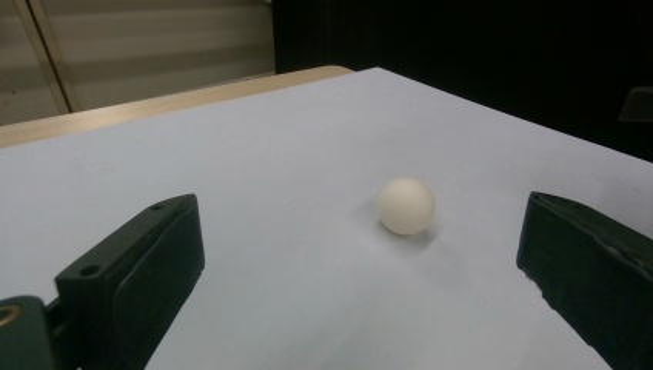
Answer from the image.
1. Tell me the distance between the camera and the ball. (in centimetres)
21.9
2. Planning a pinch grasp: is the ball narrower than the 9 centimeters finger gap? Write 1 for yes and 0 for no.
1
